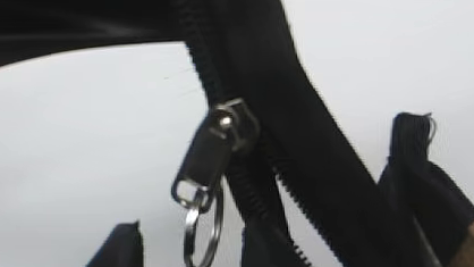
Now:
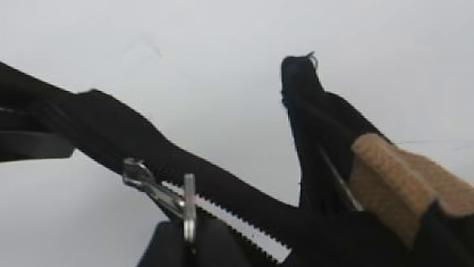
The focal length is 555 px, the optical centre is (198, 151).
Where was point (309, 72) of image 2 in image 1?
[425, 133]
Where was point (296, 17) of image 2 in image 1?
[369, 73]
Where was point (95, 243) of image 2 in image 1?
hidden
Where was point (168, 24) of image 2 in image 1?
hidden
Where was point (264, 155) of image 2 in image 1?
hidden
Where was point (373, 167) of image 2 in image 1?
out of view
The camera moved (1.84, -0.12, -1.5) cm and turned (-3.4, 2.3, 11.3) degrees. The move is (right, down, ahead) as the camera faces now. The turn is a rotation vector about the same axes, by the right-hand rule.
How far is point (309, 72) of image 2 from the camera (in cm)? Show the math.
Same point in image 1: (425, 133)
Lens distortion: small
With the camera's turn undone = (425, 133) rotated by (3.4, -2.3, -11.3) degrees = (390, 59)
Disparity in x = 390 - 309 = 81 px
Pixels from centre = 390 - 198 = 192 px
Depth = (focal length × move right - pixels from centre × move ahead) / disparity = (555 × 1.84 - 192 × (-1.5)) / 81 = (1021.2 - (-288)) / 81 = 1309.2 / 81 = 16.2 cm
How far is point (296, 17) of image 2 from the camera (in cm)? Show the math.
Same point in image 1: (369, 73)
Lens distortion: small
With the camera's turn undone = (369, 73) rotated by (3.4, -2.3, -11.3) degrees = (325, 10)
Disparity in x = 325 - 296 = 29 px
Pixels from centre = 325 - 198 = 127 px
Depth = (focal length × move right - pixels from centre × move ahead) / disparity = (555 × 1.84 - 127 × (-1.5)) / 29 = (1021.2 - (-190.5)) / 29 = 1211.7 / 29 = 41.8 cm
